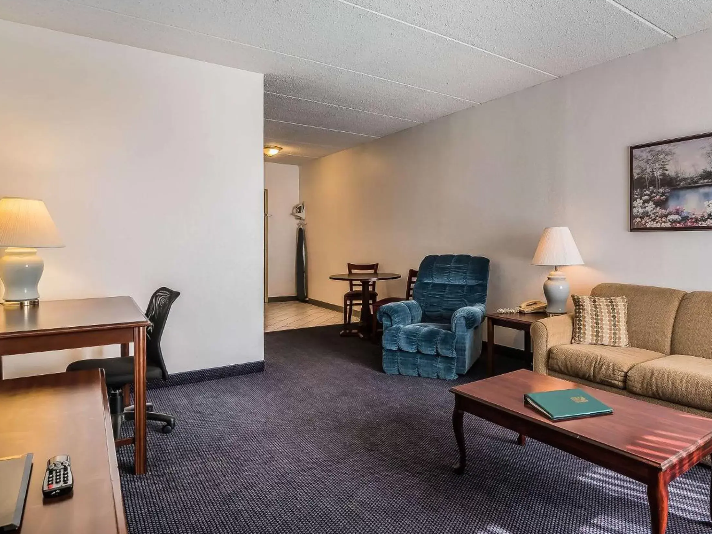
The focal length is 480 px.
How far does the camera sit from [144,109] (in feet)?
12.5

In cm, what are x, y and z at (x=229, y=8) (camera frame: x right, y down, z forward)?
(-77, -160, 301)

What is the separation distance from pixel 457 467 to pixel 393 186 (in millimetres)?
4396

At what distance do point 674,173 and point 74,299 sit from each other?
436 centimetres

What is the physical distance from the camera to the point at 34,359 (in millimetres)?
3509

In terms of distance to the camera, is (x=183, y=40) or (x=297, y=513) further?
(x=183, y=40)

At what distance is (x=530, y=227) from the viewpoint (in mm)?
4377

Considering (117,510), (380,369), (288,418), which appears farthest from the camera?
(380,369)

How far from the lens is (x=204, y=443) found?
289cm

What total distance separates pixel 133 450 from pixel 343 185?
5374 millimetres

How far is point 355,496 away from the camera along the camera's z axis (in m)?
2.23

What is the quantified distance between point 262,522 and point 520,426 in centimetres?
116

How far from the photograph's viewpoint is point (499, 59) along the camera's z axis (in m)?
3.68

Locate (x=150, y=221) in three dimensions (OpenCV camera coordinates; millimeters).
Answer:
(-1585, -356, 3875)

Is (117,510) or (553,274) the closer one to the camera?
(117,510)

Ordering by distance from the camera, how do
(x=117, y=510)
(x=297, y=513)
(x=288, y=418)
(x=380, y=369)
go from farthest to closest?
(x=380, y=369), (x=288, y=418), (x=297, y=513), (x=117, y=510)

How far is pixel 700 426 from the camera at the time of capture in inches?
72.1

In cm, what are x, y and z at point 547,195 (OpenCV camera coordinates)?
(173, -65, 420)

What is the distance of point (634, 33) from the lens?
315cm

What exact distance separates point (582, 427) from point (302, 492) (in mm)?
1296

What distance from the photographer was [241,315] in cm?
430

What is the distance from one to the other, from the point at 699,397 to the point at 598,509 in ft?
2.91

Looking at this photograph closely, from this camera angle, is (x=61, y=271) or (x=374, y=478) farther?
(x=61, y=271)
